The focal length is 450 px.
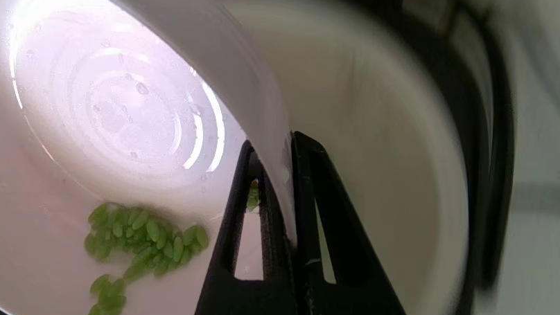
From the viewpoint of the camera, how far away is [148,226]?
0.187 m

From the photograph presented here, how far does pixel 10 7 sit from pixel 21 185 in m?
0.074

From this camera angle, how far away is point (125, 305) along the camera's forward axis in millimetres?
180

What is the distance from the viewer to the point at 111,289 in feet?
0.597

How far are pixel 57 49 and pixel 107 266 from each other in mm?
92

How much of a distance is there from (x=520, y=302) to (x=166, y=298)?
30.1cm

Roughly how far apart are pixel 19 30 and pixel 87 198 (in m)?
0.076

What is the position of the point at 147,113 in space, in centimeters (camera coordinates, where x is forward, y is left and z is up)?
(17.0, 5.2, 1.7)

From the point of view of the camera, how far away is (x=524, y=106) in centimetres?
39.9

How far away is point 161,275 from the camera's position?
18.6cm

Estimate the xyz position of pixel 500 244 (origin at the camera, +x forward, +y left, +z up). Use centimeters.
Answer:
(36.7, -17.2, -6.8)

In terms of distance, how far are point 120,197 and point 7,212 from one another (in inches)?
1.80

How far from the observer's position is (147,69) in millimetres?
157

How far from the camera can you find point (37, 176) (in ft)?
0.599

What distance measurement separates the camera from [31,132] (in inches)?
7.01

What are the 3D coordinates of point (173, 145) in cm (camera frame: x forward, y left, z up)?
(17.7, 4.3, 0.5)

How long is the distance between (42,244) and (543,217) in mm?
375

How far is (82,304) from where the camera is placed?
0.178 m
